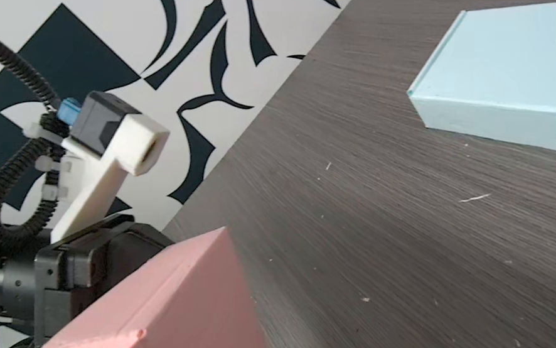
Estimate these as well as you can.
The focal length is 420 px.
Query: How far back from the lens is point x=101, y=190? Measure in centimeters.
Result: 26.8
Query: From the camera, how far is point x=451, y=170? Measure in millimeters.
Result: 358
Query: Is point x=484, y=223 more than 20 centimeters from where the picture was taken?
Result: yes
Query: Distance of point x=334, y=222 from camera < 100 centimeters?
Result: yes
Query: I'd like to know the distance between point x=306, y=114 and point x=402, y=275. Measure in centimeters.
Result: 30.5
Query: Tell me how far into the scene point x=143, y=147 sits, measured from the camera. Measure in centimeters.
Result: 26.1
